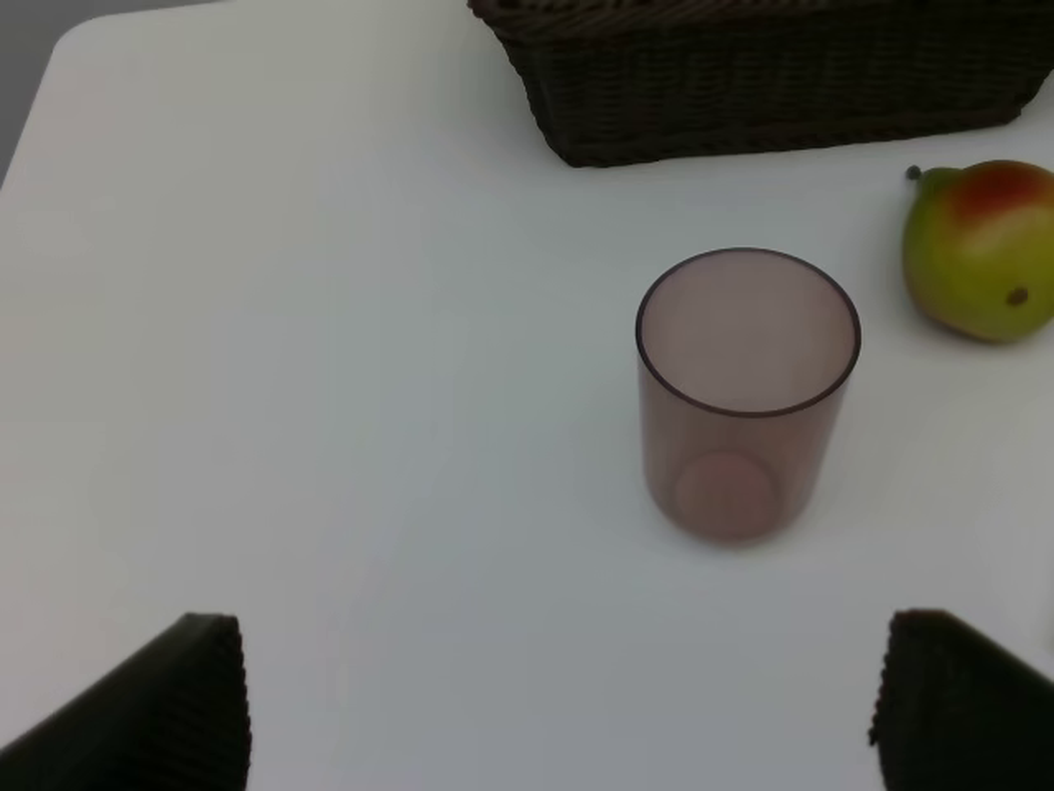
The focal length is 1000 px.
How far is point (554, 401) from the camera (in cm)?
40.0
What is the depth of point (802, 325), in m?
0.31
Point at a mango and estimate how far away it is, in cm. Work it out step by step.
Position in the image: (982, 249)
Opposite edges: (977, 163), (977, 338)
Apparent size = 338 - 163 = 175 px
Real size ~ 6.4 cm
Depth = focal length * real size / apparent size = 1000 * 6.4 / 175 = 36.6 cm
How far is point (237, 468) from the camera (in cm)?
39.4
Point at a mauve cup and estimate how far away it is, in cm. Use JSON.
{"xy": [746, 396], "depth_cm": 33.9}
